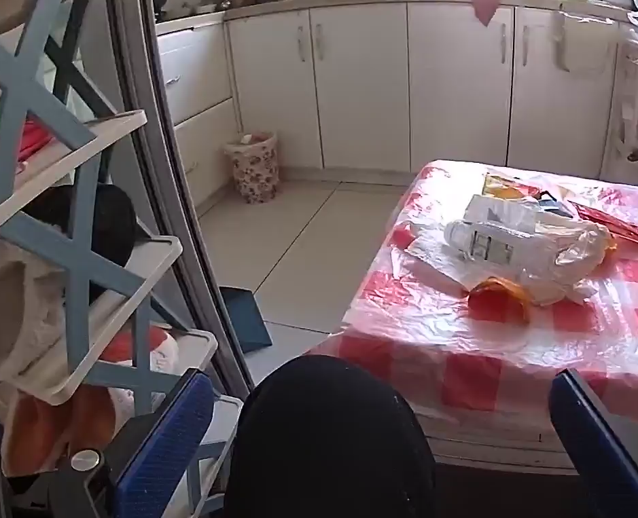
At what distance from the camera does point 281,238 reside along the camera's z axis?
59.07 inches

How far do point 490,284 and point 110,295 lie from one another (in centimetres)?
44.5

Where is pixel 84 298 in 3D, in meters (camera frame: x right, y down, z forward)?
(-0.242, 0.040, 0.381)

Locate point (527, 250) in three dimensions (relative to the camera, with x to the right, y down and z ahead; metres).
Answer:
(0.225, -0.009, 0.416)

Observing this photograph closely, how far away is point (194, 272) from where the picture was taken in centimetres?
71.8

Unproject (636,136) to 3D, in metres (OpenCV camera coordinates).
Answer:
(1.033, -0.415, 1.051)

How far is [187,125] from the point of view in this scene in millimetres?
1490

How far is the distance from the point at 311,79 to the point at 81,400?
1443mm

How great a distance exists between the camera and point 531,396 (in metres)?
0.37

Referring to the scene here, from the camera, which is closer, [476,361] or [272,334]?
[476,361]

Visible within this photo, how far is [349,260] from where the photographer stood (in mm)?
1345

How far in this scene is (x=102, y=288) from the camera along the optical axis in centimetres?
46.0

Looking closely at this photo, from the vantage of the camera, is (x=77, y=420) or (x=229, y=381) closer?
(x=77, y=420)

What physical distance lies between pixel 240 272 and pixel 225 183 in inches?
22.67

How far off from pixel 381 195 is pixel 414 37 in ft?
2.11

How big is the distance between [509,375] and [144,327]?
1.331ft

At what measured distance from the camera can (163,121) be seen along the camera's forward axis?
0.60 metres

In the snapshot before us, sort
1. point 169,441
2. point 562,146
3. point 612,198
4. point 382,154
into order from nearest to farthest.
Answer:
point 169,441
point 612,198
point 562,146
point 382,154

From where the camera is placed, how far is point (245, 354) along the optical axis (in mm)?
1060

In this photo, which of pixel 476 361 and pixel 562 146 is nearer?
pixel 476 361

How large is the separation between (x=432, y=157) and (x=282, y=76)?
2.278ft

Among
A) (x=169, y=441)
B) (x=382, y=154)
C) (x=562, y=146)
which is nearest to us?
(x=169, y=441)

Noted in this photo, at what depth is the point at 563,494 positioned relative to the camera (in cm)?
58.9
